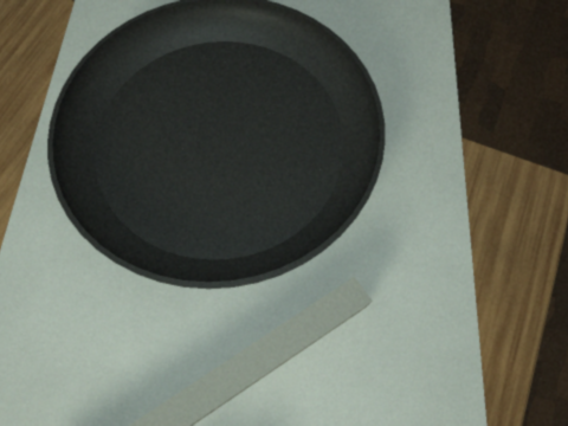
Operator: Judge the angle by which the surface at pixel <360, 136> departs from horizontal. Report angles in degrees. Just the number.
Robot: 37
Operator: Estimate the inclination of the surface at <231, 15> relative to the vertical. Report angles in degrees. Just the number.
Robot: 40
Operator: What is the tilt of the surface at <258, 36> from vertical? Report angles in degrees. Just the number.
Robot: 59
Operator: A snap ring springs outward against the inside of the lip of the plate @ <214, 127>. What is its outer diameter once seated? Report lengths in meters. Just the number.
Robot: 0.223
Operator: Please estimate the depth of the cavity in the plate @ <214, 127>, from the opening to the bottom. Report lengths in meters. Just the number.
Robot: 0.023
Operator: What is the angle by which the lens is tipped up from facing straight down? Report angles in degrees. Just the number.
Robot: 22
